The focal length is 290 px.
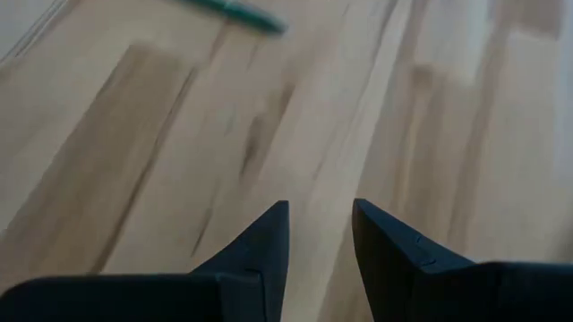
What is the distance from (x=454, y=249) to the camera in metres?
0.129

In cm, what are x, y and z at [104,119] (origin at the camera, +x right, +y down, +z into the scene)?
(-9.2, -2.1, 14.2)

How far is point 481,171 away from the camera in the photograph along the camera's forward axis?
0.465ft

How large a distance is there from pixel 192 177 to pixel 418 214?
0.346ft

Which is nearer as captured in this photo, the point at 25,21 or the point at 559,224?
the point at 559,224

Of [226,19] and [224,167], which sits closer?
[224,167]

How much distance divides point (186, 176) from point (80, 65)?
8.5cm

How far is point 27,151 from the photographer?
0.135m

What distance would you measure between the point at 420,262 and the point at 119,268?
0.118 metres

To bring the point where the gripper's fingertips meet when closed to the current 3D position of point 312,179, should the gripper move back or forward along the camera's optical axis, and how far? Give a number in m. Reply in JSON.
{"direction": "forward", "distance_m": 0.028}

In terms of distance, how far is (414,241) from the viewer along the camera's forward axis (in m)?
0.070

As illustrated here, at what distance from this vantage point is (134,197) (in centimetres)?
13.0

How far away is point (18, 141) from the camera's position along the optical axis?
13.6 centimetres

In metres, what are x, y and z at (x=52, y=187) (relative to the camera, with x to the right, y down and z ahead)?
(-0.108, 0.011, 0.130)

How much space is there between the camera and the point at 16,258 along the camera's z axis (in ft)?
0.395

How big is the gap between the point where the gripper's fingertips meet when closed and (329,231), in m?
0.024

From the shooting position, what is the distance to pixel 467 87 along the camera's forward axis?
0.514 feet

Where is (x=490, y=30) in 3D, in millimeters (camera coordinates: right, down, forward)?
(116, -77, 170)

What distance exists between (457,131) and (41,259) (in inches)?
7.84

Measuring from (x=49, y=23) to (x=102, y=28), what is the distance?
0.028 m

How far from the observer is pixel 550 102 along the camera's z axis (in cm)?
15.7

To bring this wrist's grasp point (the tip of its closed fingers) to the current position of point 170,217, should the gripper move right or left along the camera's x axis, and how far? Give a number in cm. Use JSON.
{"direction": "left", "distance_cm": 6.4}

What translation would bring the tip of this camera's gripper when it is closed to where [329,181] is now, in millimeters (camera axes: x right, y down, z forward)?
(6, -10, 28)

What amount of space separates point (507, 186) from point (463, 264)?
0.346ft

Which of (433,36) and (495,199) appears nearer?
(495,199)
